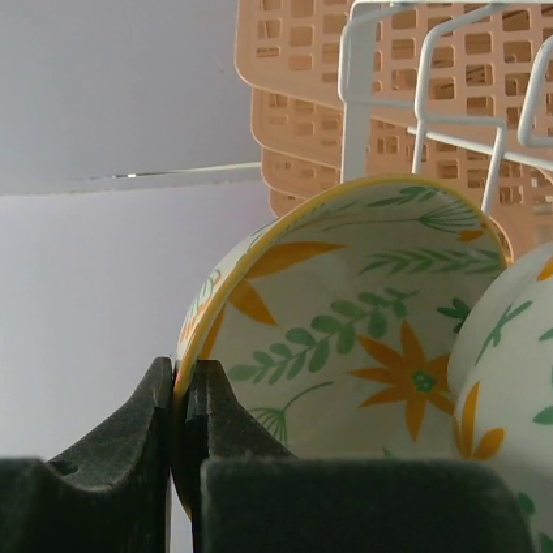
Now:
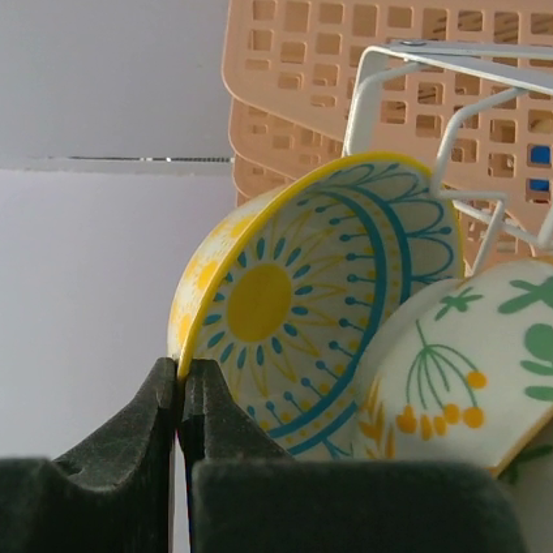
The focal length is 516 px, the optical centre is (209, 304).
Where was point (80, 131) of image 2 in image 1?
[117, 148]
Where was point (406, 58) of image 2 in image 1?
[390, 1]
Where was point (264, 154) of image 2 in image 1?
[286, 142]
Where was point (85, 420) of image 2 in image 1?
hidden
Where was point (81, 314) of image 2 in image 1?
[128, 324]
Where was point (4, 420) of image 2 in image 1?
[61, 430]
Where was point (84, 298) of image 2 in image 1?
[130, 308]
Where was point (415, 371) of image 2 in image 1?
moved
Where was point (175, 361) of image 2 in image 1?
on the gripper
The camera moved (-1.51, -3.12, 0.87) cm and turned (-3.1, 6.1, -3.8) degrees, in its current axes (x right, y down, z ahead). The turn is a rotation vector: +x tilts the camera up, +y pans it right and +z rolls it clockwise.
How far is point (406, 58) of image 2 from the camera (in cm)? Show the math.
Same point in image 1: (390, 1)
Lens distortion: small
Without the rotation = (390, 1) rotated by (3.1, -6.1, 3.8) degrees = (355, -16)
Shift in y = -16 - 58 = -74 px
Pixels from centre = -16 - 304 = -320 px
Depth = (focal length * move down - pixels from centre * move ahead) / shift = (516 * (-3.12) - (-320) * 0.87) / (-74) = (-1609.92 - (-278.4)) / (-74) = -1331.52 / (-74) = 18.0 cm
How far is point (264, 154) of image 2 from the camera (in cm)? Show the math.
Same point in image 1: (286, 142)
Lens distortion: small
Without the rotation = (286, 142) rotated by (3.1, -6.1, 3.8) degrees = (243, 117)
Shift in y = 117 - 154 = -37 px
Pixels from centre = 117 - 304 = -187 px
Depth = (focal length * move down - pixels from centre * move ahead) / shift = (516 * (-3.12) - (-187) * 0.87) / (-37) = (-1609.92 - (-162.69)) / (-37) = -1447.23 / (-37) = 39.1 cm
